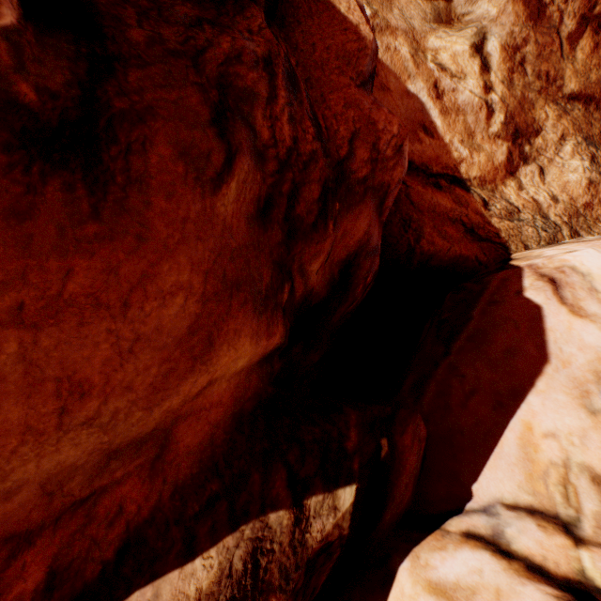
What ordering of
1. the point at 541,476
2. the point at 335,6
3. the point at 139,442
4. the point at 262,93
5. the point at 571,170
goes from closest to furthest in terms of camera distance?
1. the point at 139,442
2. the point at 262,93
3. the point at 541,476
4. the point at 335,6
5. the point at 571,170

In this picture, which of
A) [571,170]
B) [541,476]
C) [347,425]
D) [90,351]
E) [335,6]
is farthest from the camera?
[571,170]

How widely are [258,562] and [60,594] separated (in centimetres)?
132

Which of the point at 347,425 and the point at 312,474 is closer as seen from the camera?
the point at 312,474

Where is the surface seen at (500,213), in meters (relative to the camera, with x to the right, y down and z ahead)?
(5.57, -2.43, 8.39)

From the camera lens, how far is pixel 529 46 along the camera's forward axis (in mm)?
7898

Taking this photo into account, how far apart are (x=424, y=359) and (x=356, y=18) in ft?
19.2

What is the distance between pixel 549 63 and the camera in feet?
26.8

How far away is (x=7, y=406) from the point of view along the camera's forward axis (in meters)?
1.61

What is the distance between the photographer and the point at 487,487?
3912mm

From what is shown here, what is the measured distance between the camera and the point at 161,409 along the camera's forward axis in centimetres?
235

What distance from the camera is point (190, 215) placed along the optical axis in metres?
2.26

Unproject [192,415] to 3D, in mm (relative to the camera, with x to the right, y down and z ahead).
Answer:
(-976, 1036, 2705)

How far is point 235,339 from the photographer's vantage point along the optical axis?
106 inches

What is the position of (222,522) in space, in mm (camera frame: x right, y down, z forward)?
(-640, 1812, 2451)

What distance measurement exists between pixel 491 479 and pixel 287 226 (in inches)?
166

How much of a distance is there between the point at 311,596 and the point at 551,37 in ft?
42.4

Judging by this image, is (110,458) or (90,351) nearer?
(90,351)

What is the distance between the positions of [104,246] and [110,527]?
2.10m

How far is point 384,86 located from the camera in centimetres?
775

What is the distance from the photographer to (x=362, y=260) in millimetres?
5031

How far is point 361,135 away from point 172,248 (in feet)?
12.1

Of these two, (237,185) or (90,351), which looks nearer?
(90,351)
